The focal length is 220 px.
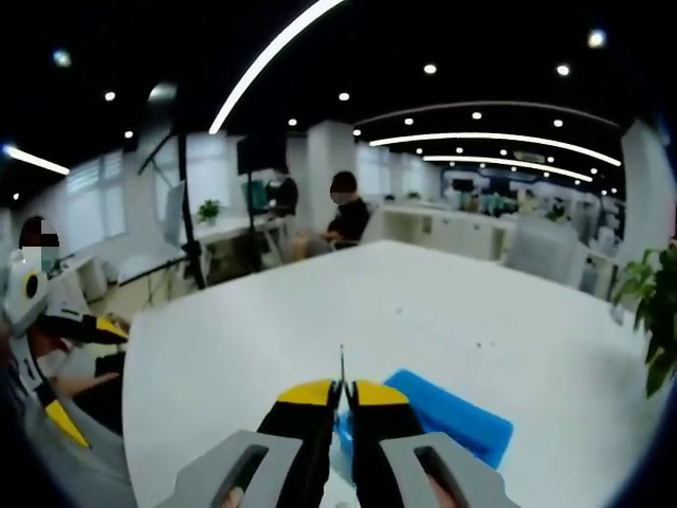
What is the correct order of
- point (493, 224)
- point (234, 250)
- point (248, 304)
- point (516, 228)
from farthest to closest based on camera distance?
1. point (234, 250)
2. point (493, 224)
3. point (516, 228)
4. point (248, 304)

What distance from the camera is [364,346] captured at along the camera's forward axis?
0.39m

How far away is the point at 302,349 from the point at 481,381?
318mm

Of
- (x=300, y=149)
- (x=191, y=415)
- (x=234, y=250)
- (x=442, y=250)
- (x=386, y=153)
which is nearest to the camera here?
(x=191, y=415)

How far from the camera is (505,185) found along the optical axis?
367.2cm

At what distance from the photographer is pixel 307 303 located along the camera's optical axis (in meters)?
0.55

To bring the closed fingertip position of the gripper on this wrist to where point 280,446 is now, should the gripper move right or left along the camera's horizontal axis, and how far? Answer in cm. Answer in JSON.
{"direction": "left", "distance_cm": 2.1}

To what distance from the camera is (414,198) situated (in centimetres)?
474.9

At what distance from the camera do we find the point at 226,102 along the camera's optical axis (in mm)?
2200

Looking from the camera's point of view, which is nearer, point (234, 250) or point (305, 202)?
point (234, 250)

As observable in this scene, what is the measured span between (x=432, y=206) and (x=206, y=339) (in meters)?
4.07

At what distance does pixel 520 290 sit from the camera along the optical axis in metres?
0.55

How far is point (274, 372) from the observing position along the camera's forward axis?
1.083ft

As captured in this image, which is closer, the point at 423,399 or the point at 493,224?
the point at 423,399

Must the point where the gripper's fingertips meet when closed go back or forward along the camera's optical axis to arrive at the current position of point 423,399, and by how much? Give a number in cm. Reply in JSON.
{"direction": "forward", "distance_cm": 11.0}

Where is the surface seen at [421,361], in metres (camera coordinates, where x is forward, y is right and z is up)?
(0.342, 0.136, -0.156)

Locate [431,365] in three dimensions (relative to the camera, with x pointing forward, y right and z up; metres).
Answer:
(0.330, 0.149, -0.161)

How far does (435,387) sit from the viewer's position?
0.23 meters

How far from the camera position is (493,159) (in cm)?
377.9

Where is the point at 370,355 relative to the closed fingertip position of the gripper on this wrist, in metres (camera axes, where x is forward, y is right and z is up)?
(0.244, 0.047, -0.087)

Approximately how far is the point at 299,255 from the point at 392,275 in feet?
4.69

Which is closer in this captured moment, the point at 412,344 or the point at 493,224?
the point at 412,344

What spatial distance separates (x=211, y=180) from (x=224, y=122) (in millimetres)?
1101

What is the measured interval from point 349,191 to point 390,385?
69.13 inches

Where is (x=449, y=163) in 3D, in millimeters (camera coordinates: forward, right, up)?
(4801, 2744, 2706)

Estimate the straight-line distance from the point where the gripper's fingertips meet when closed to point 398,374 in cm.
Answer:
16.4

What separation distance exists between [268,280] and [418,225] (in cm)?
324.1
